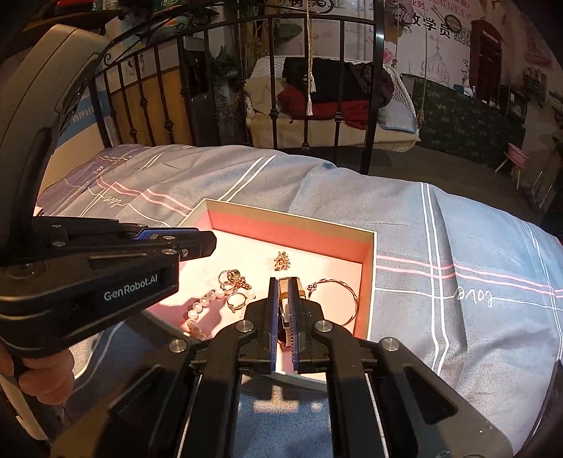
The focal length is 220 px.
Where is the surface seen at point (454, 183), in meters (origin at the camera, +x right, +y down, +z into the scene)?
(1.412, -0.359, 1.308)

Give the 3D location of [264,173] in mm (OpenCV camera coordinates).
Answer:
(-27, -92, 358)

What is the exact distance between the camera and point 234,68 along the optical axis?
1619 mm

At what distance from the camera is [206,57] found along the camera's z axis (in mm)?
987

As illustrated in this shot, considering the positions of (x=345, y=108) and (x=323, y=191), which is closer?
(x=323, y=191)

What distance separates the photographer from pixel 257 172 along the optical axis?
36.0 centimetres

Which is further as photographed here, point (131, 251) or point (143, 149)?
point (143, 149)

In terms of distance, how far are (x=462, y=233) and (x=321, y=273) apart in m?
0.23

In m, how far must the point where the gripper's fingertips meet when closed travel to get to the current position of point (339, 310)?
0.09

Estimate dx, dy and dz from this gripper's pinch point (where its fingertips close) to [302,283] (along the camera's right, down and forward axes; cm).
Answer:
(2.1, 2.0, 8.6)

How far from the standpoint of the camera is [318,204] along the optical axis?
305mm

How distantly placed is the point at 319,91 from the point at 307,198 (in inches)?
46.20

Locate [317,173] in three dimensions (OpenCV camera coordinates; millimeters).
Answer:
(61, -91, 350)

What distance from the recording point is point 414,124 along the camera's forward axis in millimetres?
1035

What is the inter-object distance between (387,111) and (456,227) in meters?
1.18

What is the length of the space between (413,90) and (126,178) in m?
2.25

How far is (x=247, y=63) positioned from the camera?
4.822ft

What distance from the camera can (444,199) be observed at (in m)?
0.30

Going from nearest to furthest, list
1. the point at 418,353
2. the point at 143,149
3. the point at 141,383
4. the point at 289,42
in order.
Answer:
the point at 141,383
the point at 418,353
the point at 143,149
the point at 289,42

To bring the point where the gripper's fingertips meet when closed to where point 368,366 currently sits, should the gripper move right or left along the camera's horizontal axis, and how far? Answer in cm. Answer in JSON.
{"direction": "right", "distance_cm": 3.0}

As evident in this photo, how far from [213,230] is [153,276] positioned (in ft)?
0.69

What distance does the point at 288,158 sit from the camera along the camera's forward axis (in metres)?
0.39

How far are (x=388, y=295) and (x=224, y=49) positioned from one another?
2.32 metres

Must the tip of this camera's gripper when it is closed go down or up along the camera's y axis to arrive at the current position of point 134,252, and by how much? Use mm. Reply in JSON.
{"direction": "up", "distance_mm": 27}

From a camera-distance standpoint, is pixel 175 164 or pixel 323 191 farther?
pixel 175 164

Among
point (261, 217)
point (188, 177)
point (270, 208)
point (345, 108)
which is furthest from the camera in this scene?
point (345, 108)

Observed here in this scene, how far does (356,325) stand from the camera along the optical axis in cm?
17.4
